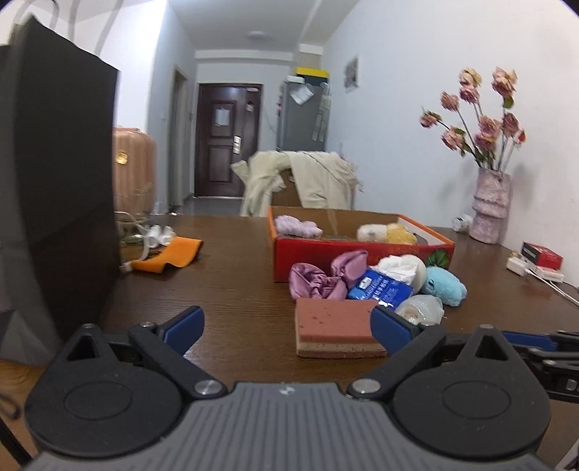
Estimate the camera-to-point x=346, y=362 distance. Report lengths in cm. 25.3
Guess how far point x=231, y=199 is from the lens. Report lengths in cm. 456.1
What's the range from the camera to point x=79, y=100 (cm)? 20.0
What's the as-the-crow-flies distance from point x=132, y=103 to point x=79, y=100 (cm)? 271.6
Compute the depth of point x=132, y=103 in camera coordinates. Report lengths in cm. 217.5
